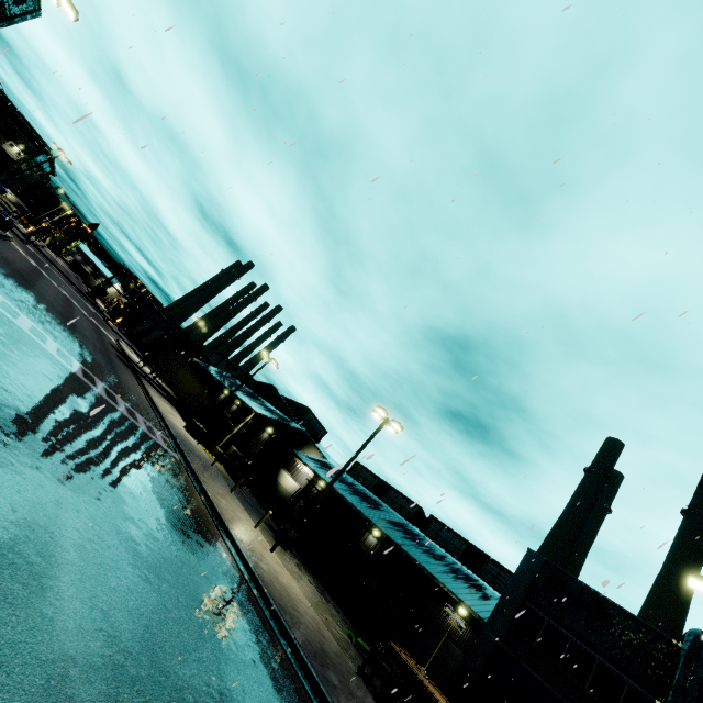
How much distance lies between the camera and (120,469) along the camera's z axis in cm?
1102

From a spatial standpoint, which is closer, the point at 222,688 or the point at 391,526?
the point at 222,688

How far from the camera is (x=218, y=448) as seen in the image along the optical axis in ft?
107

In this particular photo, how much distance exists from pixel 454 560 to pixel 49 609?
30.0 meters

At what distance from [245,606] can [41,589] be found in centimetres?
724

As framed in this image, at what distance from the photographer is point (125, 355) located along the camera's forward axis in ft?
134

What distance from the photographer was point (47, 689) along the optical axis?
3.89m

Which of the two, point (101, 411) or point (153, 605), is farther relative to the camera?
point (101, 411)

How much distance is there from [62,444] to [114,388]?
13354 mm

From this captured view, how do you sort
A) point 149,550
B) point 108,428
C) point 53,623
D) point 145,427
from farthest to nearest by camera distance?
point 145,427, point 108,428, point 149,550, point 53,623

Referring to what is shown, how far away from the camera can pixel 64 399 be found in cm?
1190

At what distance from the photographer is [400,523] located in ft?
103

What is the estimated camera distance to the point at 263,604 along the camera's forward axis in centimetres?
1175

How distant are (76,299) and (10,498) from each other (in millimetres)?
53966

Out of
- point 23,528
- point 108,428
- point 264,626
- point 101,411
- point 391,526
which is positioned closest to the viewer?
point 23,528

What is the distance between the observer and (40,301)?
912 inches

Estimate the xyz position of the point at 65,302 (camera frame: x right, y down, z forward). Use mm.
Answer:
(-28034, -4789, 34438)

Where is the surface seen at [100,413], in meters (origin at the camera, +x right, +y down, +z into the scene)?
(-10.08, 2.49, 14.12)

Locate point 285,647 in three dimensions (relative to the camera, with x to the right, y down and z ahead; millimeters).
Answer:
(-1957, 8718, 10352)

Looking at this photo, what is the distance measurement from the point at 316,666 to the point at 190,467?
12196 millimetres

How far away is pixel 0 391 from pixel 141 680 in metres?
7.52

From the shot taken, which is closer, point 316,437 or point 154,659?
point 154,659

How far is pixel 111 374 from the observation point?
933 inches
